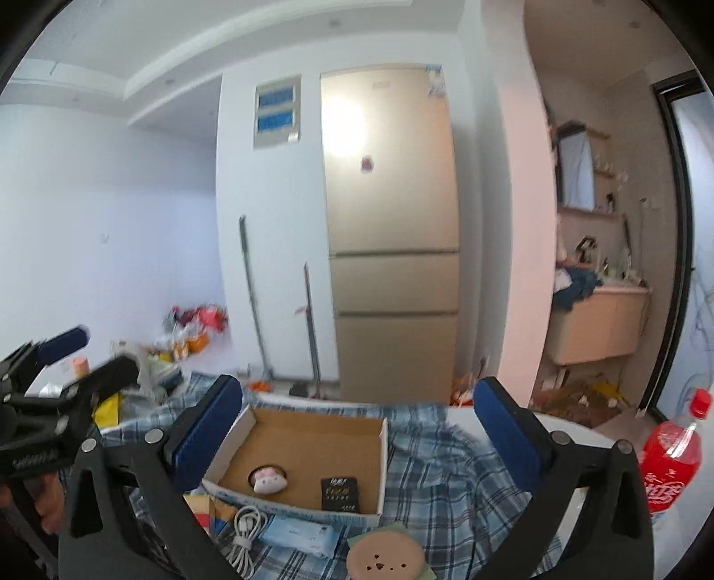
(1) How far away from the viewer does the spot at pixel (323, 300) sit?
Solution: 169.9 centimeters.
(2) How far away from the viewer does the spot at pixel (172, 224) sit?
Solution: 255.1 centimeters.
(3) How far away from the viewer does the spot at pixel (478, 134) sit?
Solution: 126.3 centimeters.
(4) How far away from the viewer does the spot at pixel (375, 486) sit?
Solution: 31.3 centimeters.
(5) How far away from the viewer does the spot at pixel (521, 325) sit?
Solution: 110.4 centimeters.
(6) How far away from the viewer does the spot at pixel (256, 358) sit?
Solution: 190.4 centimeters.
